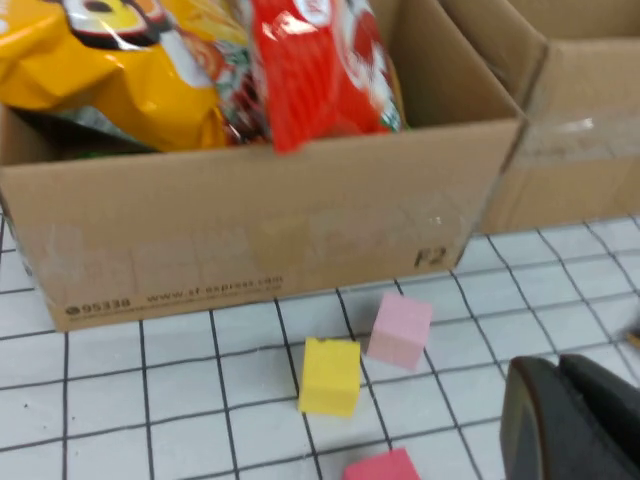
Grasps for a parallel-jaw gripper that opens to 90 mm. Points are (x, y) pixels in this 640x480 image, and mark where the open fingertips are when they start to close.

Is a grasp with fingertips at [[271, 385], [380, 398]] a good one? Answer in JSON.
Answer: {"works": true}

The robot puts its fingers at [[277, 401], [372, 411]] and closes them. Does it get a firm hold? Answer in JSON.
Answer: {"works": true}

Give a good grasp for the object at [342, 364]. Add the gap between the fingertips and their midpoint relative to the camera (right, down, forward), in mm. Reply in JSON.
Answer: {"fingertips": [[289, 411], [369, 372]], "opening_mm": 65, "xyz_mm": [10, 98, 413]}

